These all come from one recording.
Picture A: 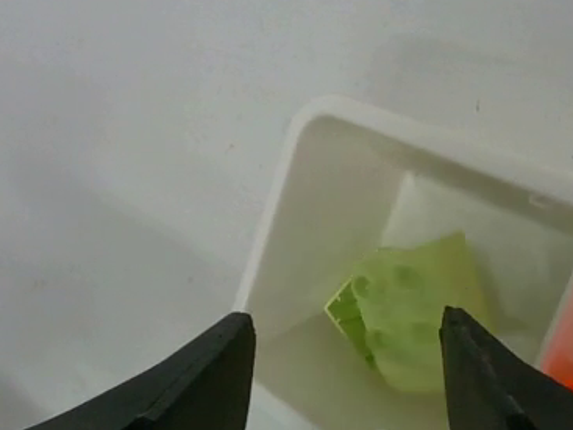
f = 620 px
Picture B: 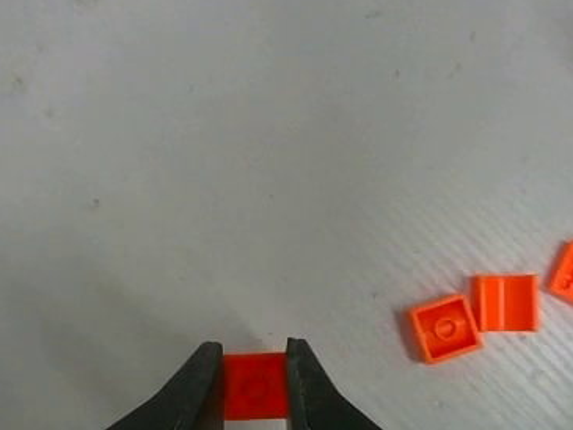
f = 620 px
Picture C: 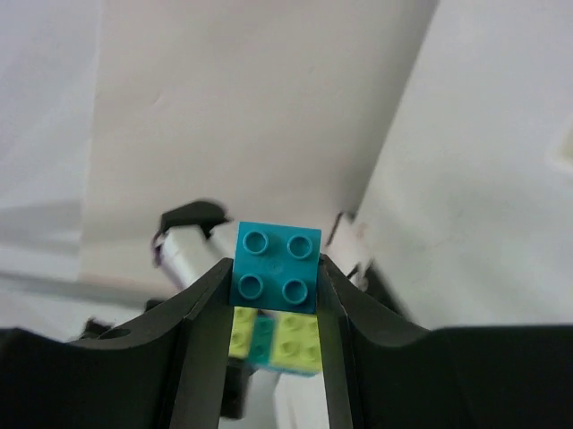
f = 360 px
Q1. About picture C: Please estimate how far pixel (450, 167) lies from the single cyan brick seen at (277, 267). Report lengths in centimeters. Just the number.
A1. 42.4

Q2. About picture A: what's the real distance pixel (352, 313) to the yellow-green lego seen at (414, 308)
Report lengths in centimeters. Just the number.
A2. 2.4

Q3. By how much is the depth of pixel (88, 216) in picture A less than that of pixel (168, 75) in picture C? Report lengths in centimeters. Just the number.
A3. 27.6

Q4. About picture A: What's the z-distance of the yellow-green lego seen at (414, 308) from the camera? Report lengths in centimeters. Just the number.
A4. 19.4

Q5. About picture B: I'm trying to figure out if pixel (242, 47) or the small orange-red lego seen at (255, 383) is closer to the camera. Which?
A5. small orange-red lego seen at (255, 383)

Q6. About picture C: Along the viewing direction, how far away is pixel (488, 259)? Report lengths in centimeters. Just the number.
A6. 38.5

